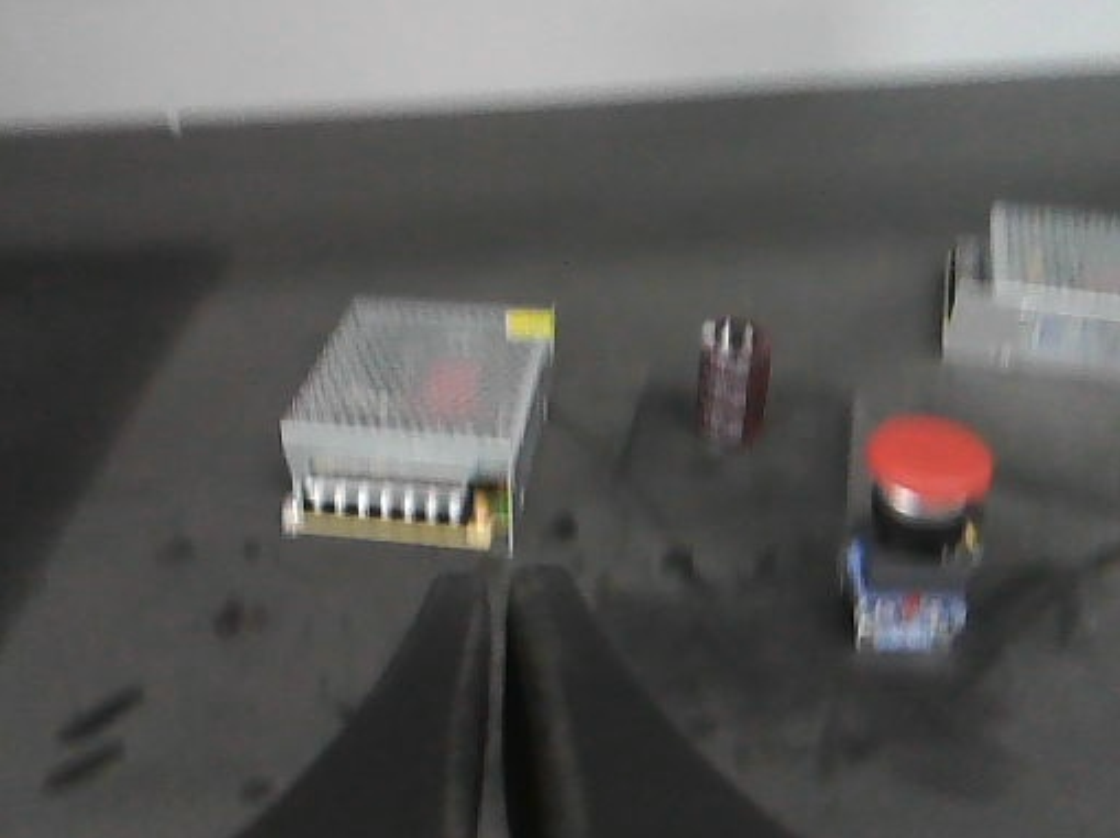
> So how long's the maroon capacitor at [733, 375]? Use m. Number only.
0.057
> Is the maroon capacitor at [733, 375] small enough across to fit a 0.01 meters opening?
No
> How far is the maroon capacitor at [733, 375] from where the picture was taken? Use m. Number only.
0.461
